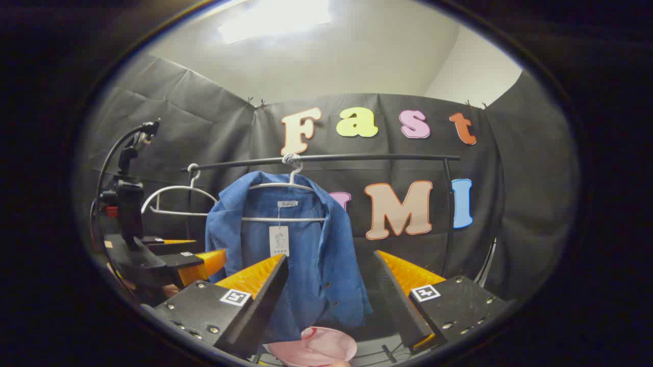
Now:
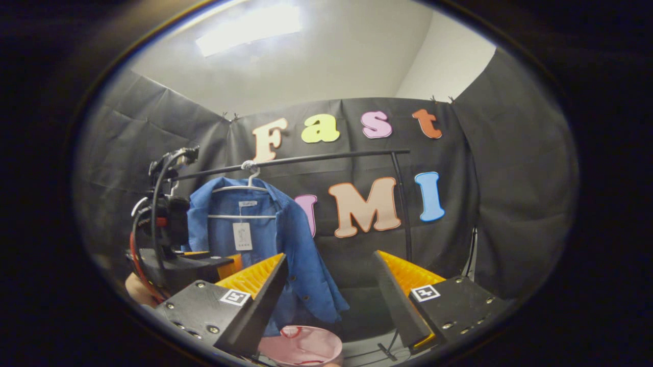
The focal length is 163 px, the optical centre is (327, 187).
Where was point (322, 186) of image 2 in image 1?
[357, 185]
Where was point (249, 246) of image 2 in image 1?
[285, 253]
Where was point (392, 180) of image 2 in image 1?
[428, 184]
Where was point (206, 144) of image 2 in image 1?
[230, 129]
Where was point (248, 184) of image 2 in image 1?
[289, 181]
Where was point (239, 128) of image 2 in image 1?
[266, 115]
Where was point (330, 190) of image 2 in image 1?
[367, 190]
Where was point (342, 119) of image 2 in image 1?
[380, 114]
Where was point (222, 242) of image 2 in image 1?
[256, 248]
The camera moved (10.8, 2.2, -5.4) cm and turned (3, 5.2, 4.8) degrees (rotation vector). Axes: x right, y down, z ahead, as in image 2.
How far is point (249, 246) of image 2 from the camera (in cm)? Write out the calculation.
Match in image 1: (285, 253)
Lens distortion: too large to triangulate
Depth ≈ 41.8 cm
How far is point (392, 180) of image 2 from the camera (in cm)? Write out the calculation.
Match in image 1: (428, 184)
Lens distortion: too large to triangulate
Depth ≈ 83.7 cm
